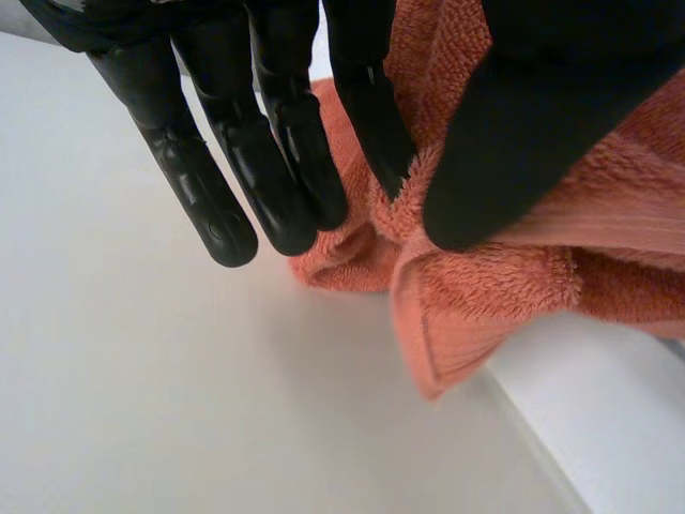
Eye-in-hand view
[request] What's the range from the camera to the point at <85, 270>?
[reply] 10.1 inches
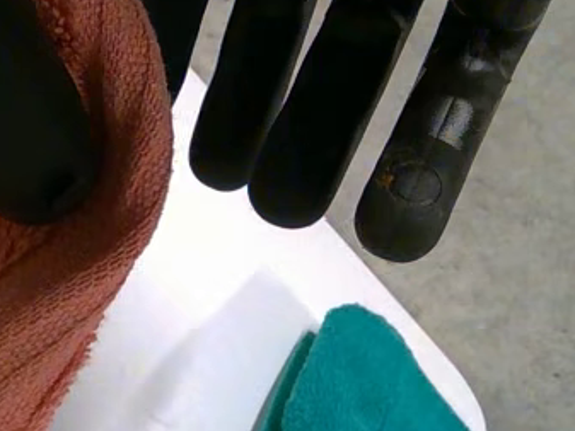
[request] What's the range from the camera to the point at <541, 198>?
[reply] 23.4 inches
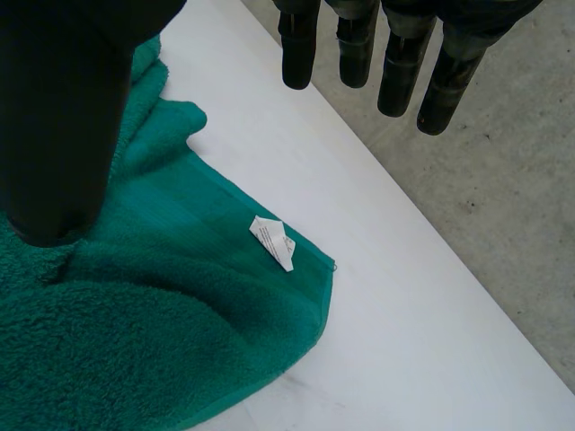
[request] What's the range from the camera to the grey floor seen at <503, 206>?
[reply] 23.2 inches
